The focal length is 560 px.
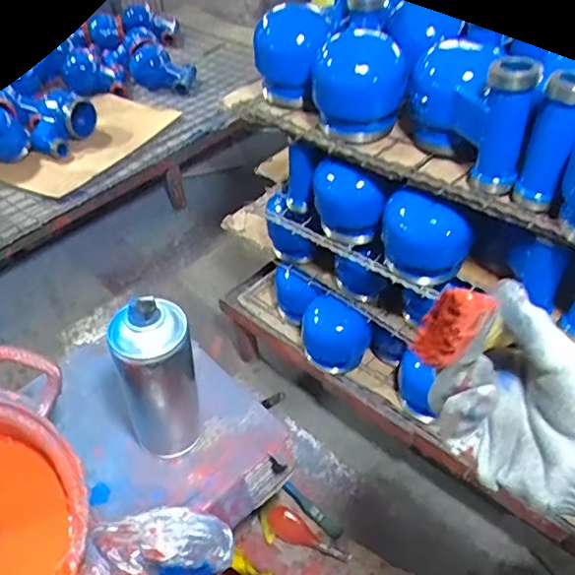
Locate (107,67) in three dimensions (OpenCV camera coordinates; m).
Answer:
(-0.475, -0.582, 1.481)

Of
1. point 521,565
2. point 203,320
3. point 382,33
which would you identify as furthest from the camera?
point 203,320

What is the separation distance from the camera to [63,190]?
107.8 cm

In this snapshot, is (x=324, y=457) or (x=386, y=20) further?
(x=324, y=457)

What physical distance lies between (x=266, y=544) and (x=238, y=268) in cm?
55.9

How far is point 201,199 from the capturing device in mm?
1368

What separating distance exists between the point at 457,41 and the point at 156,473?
0.534 m

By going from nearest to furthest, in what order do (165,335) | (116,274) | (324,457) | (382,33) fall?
(165,335)
(382,33)
(324,457)
(116,274)

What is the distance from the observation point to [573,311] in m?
0.547

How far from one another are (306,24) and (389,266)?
0.925ft

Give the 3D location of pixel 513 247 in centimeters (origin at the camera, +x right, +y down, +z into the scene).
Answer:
(21.7, -3.8, 53.9)

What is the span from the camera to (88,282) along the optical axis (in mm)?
1126

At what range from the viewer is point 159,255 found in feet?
3.872

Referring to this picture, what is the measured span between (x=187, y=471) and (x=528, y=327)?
0.366 metres

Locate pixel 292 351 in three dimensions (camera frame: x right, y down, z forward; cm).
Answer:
(0.8, 9.5, 83.6)

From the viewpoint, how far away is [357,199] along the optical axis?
2.085ft

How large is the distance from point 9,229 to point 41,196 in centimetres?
10.1

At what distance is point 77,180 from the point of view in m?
1.083

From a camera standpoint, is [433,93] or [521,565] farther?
[521,565]

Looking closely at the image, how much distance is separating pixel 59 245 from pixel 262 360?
540 millimetres

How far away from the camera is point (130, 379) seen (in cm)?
46.5

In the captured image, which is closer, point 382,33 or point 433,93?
point 433,93

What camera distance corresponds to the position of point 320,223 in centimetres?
68.4
